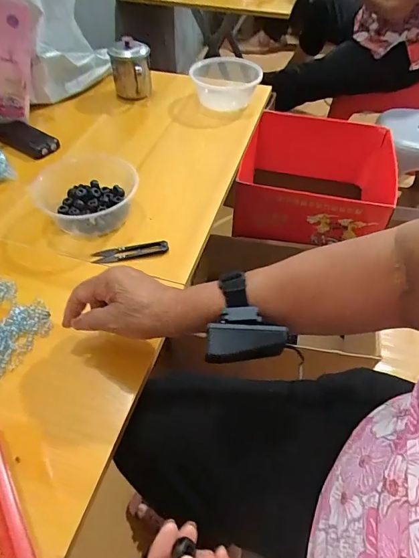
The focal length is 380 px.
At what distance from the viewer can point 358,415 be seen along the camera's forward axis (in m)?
0.378

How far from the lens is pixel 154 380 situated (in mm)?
423

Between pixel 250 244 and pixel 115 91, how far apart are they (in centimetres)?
45.3

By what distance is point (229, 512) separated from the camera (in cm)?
40.6

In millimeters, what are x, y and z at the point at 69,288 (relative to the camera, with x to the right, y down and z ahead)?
(-177, 11, 487)

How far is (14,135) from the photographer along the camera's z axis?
68.5cm

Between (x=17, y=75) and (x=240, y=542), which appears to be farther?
(x=17, y=75)

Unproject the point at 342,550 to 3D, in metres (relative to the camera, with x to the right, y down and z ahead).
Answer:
(0.095, 0.194, 0.274)

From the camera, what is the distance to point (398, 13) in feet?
3.699

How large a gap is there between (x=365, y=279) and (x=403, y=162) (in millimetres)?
944

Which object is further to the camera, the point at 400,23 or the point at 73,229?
the point at 400,23

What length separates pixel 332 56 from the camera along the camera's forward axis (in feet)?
4.186

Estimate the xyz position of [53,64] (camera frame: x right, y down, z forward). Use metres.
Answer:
(-0.300, -0.414, 0.740)

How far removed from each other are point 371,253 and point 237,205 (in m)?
0.611

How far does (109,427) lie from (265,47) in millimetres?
2294

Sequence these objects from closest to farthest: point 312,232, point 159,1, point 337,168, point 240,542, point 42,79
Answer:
point 240,542
point 42,79
point 312,232
point 337,168
point 159,1

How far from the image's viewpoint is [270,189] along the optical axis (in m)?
0.860

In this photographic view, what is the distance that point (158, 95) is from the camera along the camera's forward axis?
854mm

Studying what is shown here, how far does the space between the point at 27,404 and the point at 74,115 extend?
58.9 cm

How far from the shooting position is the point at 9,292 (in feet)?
1.565

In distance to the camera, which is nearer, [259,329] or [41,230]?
[259,329]

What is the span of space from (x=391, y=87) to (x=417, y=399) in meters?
1.390

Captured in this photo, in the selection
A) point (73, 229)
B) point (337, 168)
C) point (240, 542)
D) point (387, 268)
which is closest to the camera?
point (387, 268)
